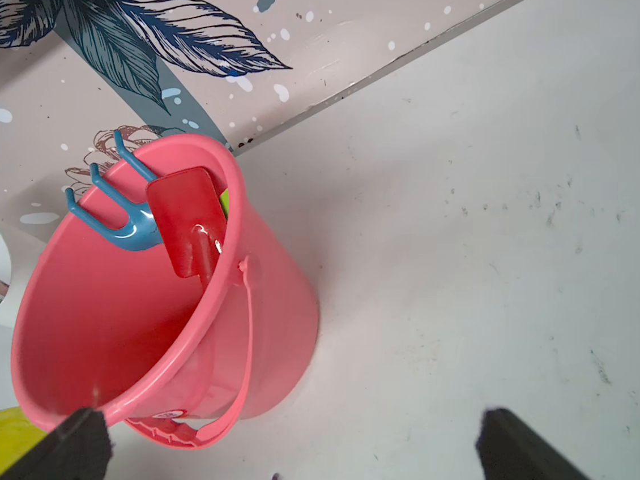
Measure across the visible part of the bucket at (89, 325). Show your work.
Real size: about 20.2 cm
Opposite edges: (97, 233), (221, 437)
Apparent size = sqrt((221 - 97)^2 + (437 - 233)^2) = 239 px
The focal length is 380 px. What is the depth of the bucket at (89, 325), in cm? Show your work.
Distance = focal length * real size / apparent size = 380 * 20.2 / 239 = 32.1 cm
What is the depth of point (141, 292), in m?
0.388
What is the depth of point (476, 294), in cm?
32.3
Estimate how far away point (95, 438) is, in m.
0.092
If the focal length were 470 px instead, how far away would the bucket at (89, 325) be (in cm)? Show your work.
Distance = focal length * real size / apparent size = 470 * 20.2 / 239 = 39.7 cm
